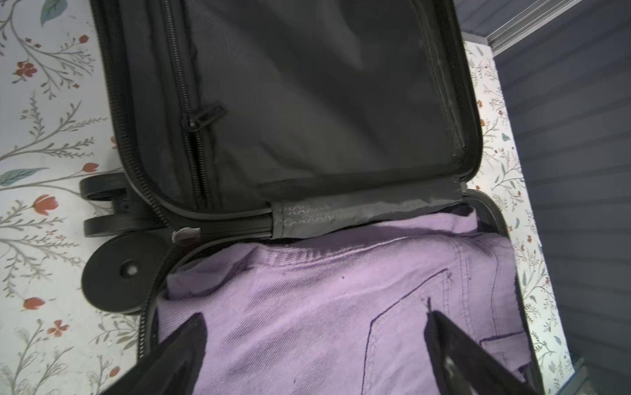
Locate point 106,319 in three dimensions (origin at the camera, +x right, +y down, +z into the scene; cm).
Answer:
(-18.4, 10.0, 19.7)

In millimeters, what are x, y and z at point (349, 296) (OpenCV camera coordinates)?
(28, 78, 188)

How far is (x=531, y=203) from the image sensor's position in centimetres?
55.8

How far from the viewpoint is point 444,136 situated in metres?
0.275

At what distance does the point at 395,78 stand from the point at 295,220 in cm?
20.6

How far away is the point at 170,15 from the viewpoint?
15.9 centimetres

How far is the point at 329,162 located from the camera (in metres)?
0.199

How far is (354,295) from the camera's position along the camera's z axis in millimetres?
190

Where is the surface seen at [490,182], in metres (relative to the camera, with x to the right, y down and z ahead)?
(0.359, -0.029, 0.455)

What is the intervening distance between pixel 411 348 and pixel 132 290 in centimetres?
24.6

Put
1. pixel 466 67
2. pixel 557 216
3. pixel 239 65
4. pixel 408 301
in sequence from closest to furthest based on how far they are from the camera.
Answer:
1. pixel 239 65
2. pixel 408 301
3. pixel 466 67
4. pixel 557 216

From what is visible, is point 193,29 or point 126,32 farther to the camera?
point 193,29

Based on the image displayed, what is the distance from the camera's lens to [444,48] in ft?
0.971

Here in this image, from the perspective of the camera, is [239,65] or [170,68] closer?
[170,68]

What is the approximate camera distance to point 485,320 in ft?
0.854

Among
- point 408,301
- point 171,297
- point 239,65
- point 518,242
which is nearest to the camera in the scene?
point 171,297

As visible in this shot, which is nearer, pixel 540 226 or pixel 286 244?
pixel 286 244

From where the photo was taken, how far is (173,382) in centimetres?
7.6

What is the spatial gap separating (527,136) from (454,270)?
525 millimetres

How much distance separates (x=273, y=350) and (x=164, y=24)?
22.7cm

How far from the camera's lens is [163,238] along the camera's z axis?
189 millimetres

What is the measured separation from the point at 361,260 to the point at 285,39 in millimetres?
197

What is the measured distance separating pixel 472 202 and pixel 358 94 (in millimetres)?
183
